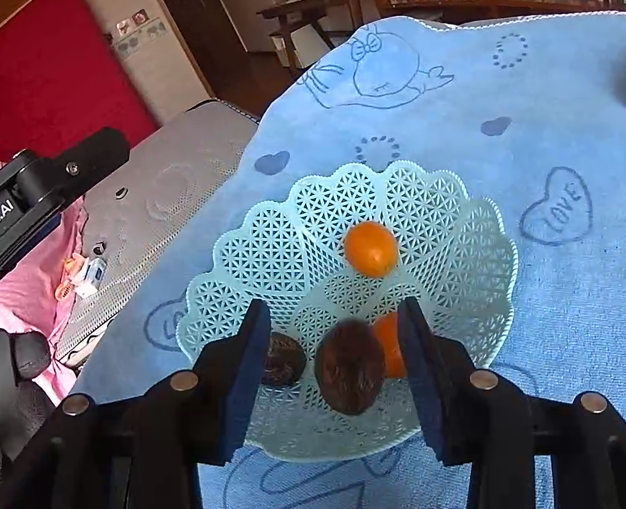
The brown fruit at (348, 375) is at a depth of 188 mm.
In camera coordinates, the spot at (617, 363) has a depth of 156 mm.
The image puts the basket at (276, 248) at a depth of 303 mm.
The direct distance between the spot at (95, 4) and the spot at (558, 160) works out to 3803 mm.
